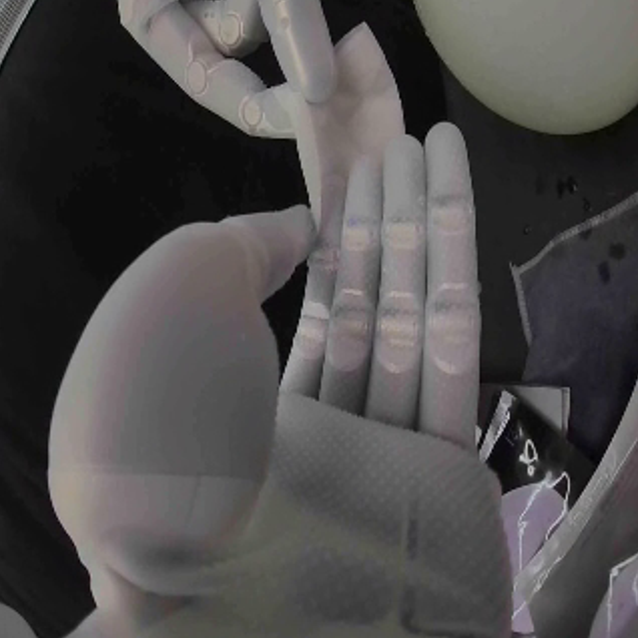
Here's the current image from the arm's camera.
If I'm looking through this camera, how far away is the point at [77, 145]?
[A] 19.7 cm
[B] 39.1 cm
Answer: B
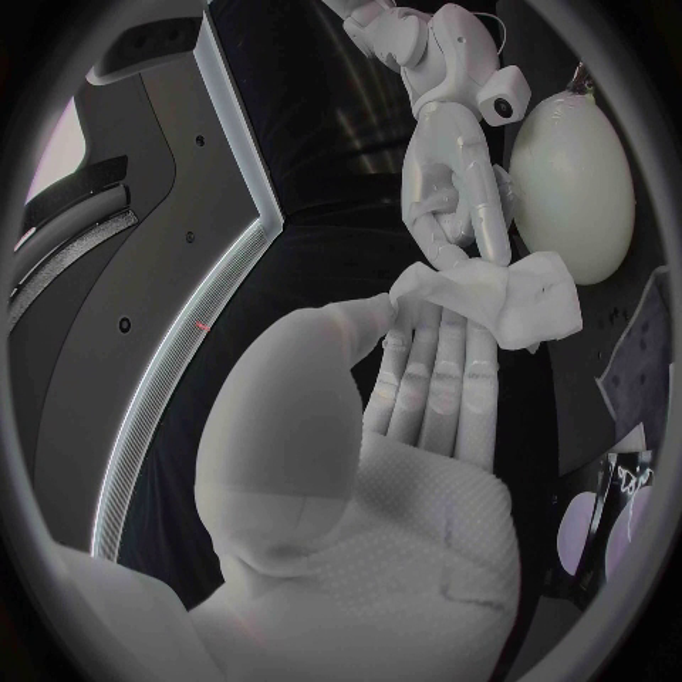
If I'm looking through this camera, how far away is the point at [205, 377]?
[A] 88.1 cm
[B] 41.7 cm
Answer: A
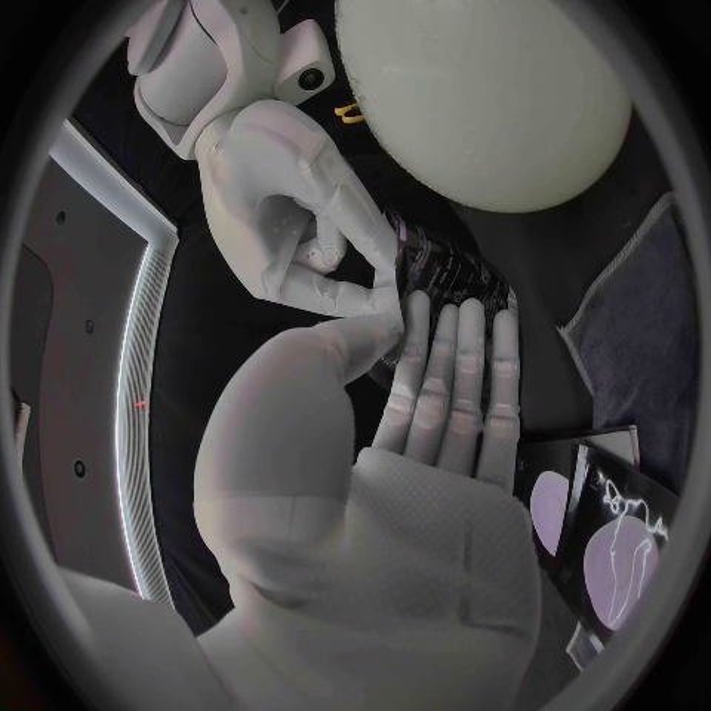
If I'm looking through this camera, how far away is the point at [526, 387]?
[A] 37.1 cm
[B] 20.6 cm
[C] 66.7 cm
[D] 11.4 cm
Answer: B
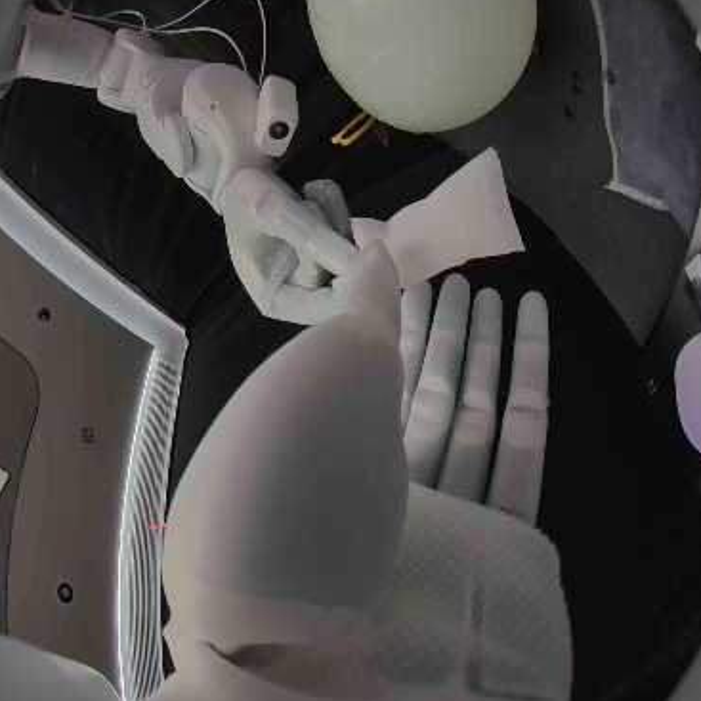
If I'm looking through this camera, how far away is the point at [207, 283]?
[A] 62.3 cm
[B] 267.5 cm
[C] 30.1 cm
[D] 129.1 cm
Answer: D
